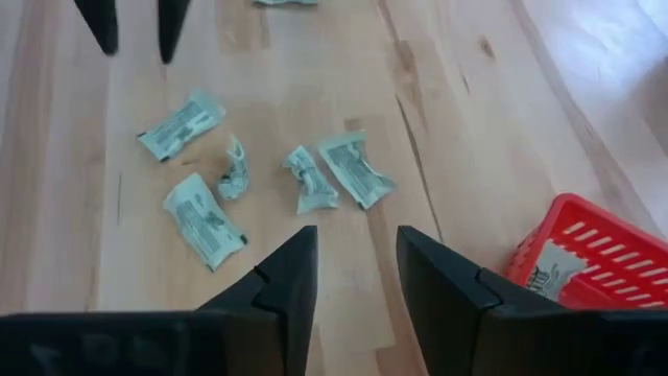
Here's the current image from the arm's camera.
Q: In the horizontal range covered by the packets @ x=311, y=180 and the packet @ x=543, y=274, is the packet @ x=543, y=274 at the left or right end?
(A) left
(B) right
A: (B) right
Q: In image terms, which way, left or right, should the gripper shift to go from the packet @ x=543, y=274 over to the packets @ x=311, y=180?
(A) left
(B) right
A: (A) left
